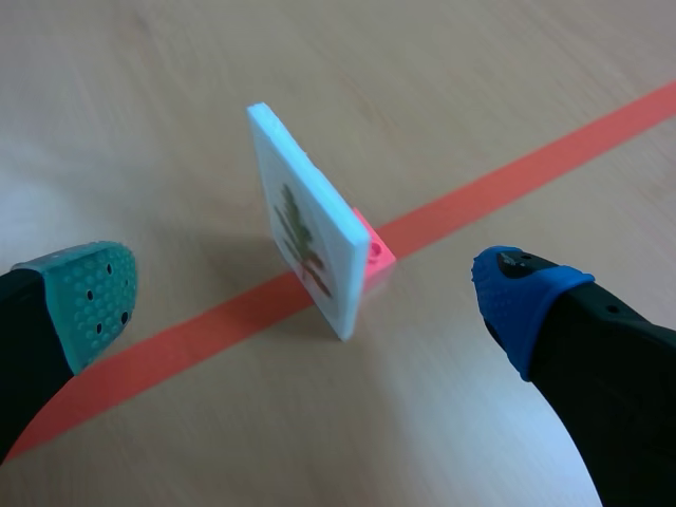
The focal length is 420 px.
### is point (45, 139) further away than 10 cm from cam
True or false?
true

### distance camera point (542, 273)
8.6 cm

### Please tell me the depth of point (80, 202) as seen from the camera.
21.8 cm

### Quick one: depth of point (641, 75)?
27.4 cm

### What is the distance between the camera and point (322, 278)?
15.1 cm

